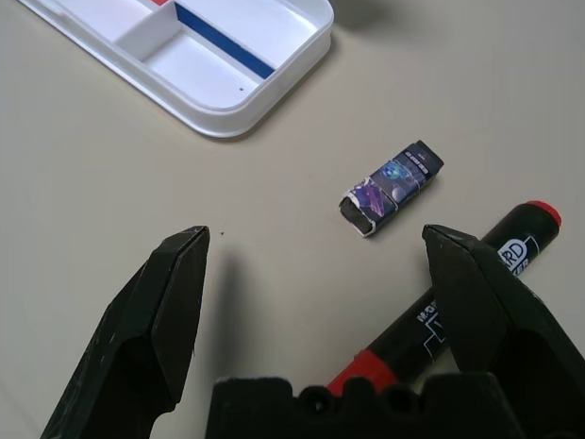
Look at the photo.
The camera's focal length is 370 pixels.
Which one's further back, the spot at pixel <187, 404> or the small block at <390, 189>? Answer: The small block at <390, 189>.
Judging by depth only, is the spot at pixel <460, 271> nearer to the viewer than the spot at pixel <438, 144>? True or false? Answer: True.
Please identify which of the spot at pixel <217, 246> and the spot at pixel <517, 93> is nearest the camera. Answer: The spot at pixel <217, 246>.
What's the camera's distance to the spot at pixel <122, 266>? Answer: 13.5 cm.
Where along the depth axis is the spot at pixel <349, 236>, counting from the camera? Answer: 14.8 cm.
